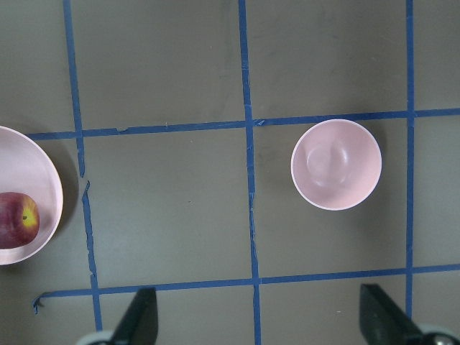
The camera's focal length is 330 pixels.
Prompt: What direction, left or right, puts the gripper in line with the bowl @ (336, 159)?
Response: Right.

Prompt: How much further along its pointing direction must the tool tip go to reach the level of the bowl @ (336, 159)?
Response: 33.1 centimetres.

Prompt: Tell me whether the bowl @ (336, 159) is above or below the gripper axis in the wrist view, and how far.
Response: 4.4 centimetres up.

